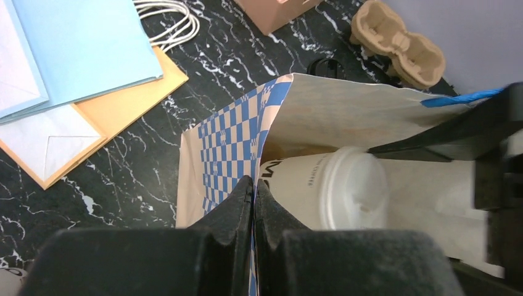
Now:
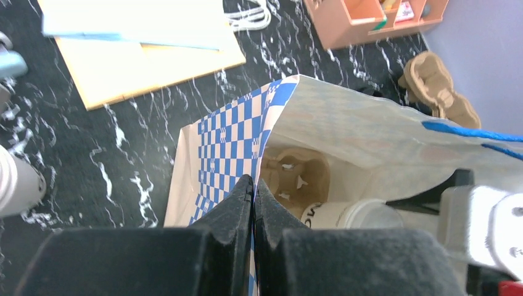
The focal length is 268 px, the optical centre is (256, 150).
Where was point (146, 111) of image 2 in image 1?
[106, 168]
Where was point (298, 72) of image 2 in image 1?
[246, 68]
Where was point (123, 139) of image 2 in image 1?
[94, 204]
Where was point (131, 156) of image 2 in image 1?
[108, 219]
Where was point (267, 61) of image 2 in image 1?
[211, 69]
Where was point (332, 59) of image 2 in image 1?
[276, 42]
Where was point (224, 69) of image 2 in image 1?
[170, 95]
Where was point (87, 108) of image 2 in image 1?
[44, 187]
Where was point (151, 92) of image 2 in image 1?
[104, 147]
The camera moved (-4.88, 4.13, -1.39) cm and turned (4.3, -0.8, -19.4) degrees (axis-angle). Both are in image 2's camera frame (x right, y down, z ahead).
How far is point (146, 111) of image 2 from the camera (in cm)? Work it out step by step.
In image 1: (106, 168)
Lens distortion: small
Without the rotation = (106, 168) rotated by (-4.3, 0.8, 19.4) degrees = (110, 138)
Disparity in x = 110 - 146 = -36 px
Pixels from centre = 110 - 256 = -146 px
Depth = (focal length · move right - pixels from centre · move ahead) / disparity = (268 · (-4.88) - (-146) · (-1.39)) / (-36) = (-1307.84 - 202.94) / (-36) = -1510.78 / (-36) = 42.0 cm
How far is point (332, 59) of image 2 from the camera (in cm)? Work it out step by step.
In image 1: (276, 42)
Lens distortion: small
Without the rotation = (276, 42) rotated by (-4.3, 0.8, 19.4) degrees = (310, 77)
Disparity in x = 310 - 332 = -22 px
Pixels from centre = 310 - 256 = 54 px
Depth = (focal length · move right - pixels from centre · move ahead) / disparity = (268 · (-4.88) - 54 · (-1.39)) / (-22) = (-1307.84 - (-75.06)) / (-22) = -1232.78 / (-22) = 56.0 cm
